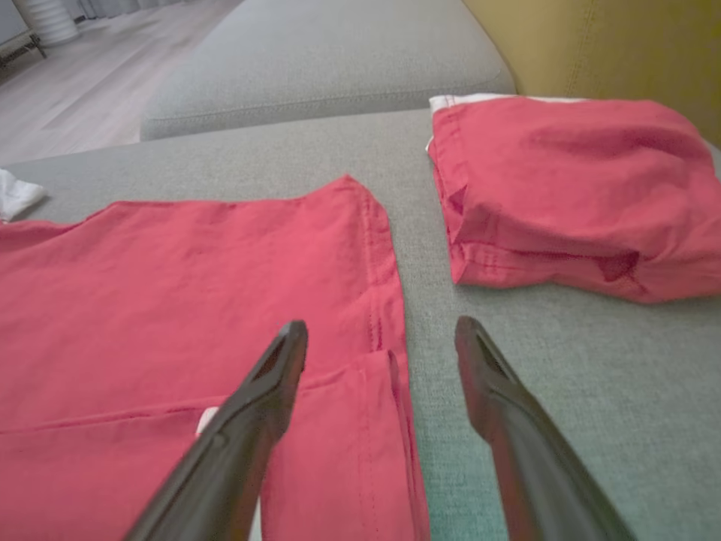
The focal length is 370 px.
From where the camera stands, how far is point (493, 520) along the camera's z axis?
0.121 meters

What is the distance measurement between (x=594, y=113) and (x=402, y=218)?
0.431 ft

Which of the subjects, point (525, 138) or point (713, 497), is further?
point (525, 138)

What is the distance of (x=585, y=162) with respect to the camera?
0.202m

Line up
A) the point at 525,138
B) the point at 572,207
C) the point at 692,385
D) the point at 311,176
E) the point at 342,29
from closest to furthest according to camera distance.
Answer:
the point at 692,385, the point at 572,207, the point at 525,138, the point at 311,176, the point at 342,29

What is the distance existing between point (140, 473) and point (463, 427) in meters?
0.127

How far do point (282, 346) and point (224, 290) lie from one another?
11.4 cm

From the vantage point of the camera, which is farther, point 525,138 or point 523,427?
point 525,138

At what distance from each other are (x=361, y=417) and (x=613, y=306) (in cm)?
13.4

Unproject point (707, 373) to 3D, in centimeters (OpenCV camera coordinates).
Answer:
(15.1, 4.4, 14.8)

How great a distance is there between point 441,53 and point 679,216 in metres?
0.451

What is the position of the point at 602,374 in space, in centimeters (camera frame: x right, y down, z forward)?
(10.5, 4.5, 15.2)

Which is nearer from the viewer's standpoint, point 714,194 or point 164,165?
point 714,194

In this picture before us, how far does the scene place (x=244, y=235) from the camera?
0.231 m

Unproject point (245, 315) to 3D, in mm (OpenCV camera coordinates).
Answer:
(-57, 23, 187)

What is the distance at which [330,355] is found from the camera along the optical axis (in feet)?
0.548

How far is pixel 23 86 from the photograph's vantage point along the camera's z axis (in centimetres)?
199.5

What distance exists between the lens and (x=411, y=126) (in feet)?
1.101

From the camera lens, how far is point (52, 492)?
0.133 m

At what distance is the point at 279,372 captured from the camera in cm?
8.9

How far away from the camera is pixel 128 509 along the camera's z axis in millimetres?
127

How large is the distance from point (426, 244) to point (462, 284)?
36 millimetres

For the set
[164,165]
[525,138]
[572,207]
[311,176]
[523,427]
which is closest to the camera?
[523,427]
